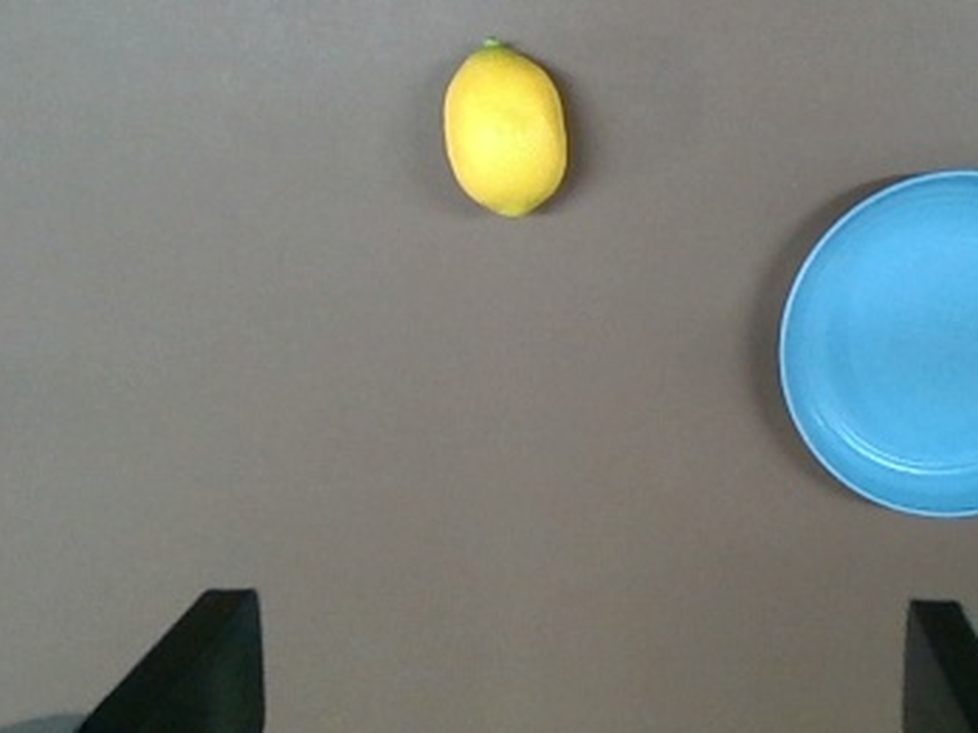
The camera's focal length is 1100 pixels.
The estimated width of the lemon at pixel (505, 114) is 0.061 m.
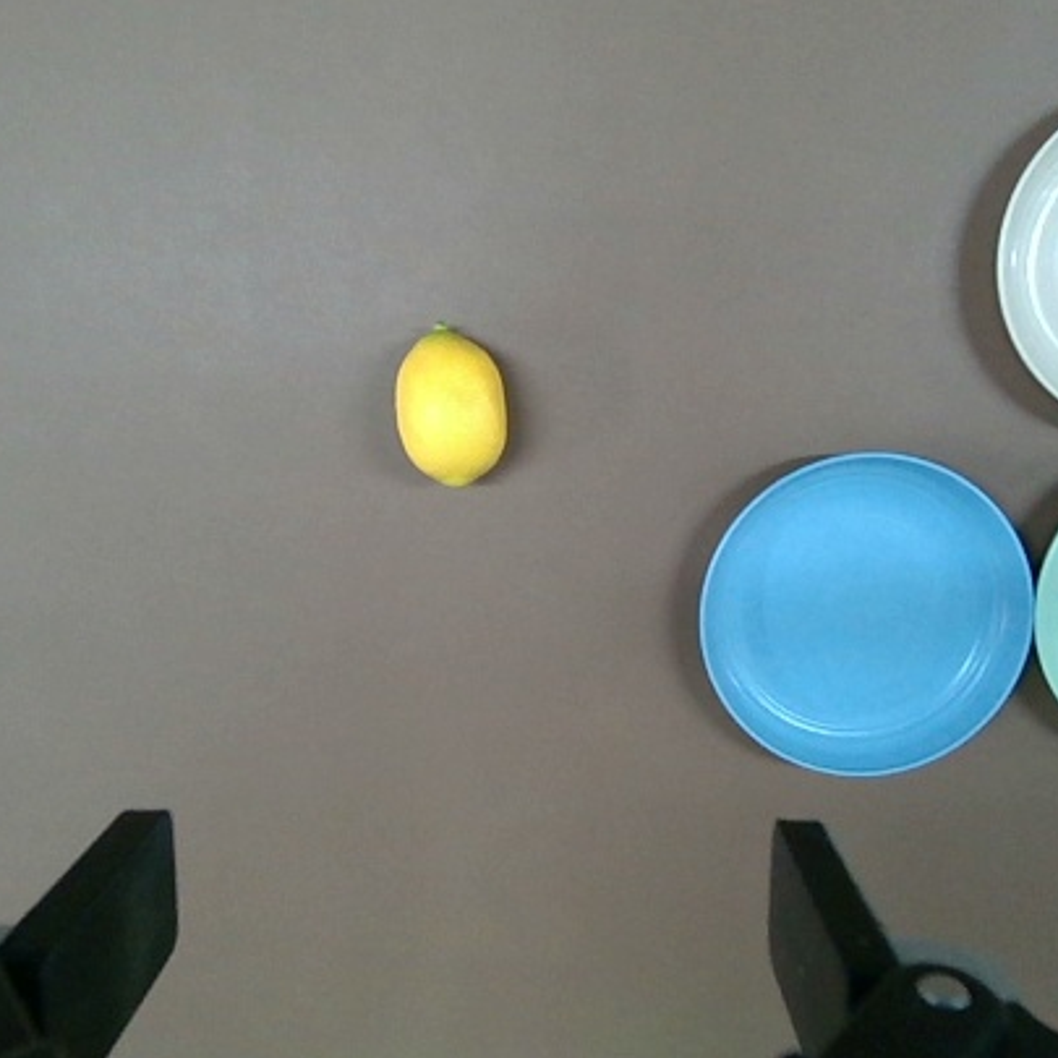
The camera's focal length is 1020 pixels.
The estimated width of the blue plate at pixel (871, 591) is 0.198 m.
